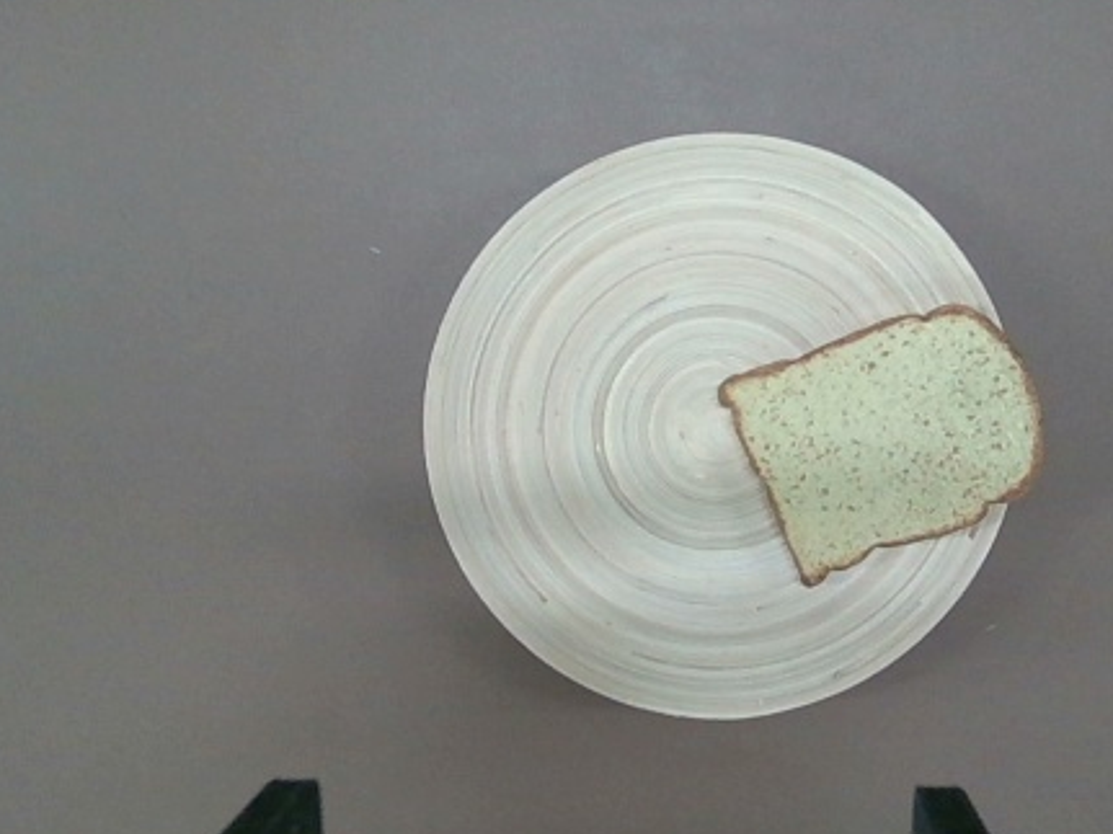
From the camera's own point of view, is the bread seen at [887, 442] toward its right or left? Right
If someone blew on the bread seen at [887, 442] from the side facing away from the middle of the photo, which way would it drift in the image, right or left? Left
